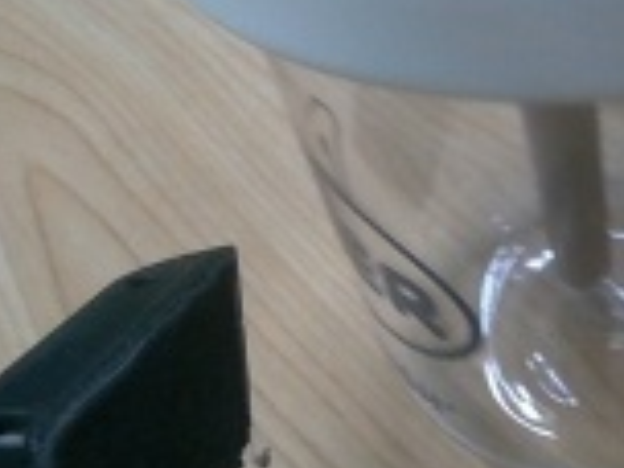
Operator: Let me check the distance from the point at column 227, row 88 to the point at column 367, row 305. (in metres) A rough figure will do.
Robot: 0.08
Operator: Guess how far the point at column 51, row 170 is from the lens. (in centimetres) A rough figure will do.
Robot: 21
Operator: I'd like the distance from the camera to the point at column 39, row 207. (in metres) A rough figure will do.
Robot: 0.20
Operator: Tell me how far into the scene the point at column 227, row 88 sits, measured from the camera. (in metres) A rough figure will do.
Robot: 0.22
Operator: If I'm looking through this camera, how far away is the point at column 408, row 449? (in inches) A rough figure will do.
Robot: 6
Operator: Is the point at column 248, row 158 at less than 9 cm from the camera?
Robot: no
